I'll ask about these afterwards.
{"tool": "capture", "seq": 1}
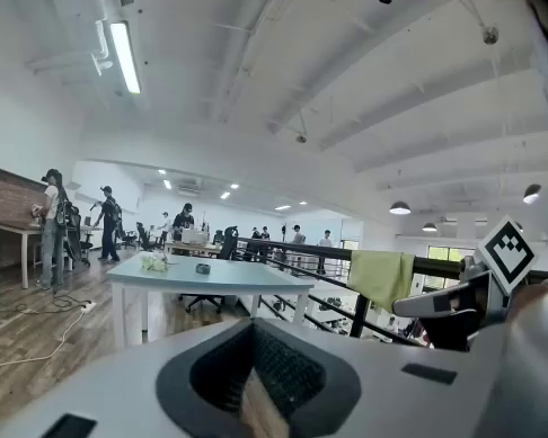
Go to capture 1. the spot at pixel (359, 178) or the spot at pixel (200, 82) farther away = spot at pixel (359, 178)
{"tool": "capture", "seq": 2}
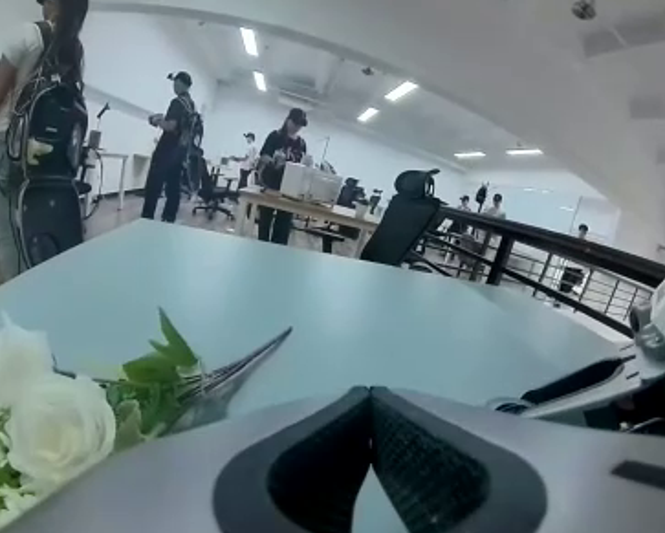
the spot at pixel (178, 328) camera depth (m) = 0.26
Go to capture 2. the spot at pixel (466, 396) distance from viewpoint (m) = 0.26
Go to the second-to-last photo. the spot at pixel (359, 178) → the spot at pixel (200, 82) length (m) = 5.05
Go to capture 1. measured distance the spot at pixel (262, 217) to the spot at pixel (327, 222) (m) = 2.28
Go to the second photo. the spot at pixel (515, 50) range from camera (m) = 2.09
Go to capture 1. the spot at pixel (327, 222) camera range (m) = 5.76
